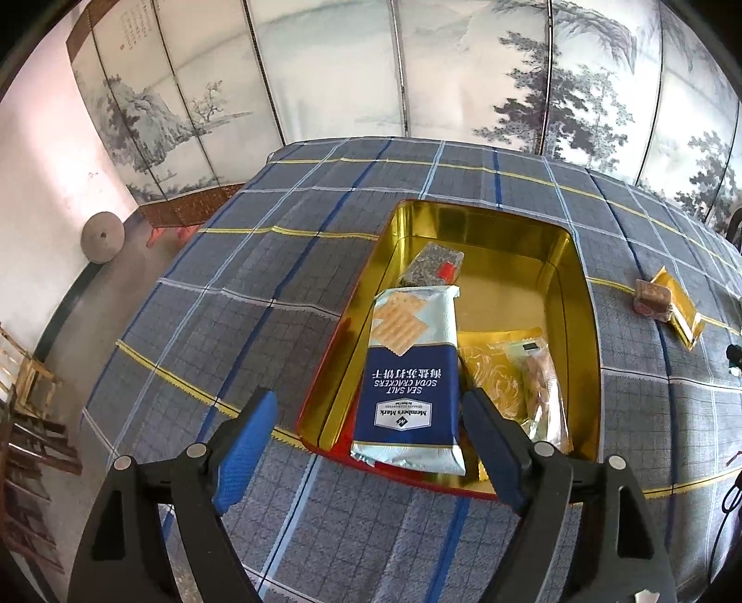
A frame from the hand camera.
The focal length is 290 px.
> How wide is the blue cracker pack seen at (408, 402), for grasping purposes? Measure in m.
0.053 m
